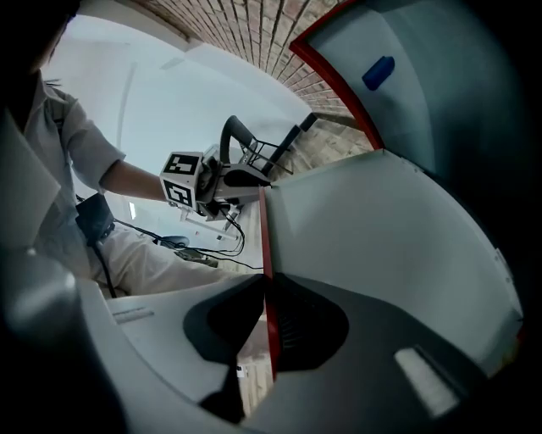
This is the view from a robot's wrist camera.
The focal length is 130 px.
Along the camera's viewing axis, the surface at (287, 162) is 1.3m out.
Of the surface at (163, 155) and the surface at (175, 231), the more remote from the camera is the surface at (175, 231).
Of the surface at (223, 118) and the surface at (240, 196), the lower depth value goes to the surface at (240, 196).
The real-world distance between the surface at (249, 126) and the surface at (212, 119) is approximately 0.4m.
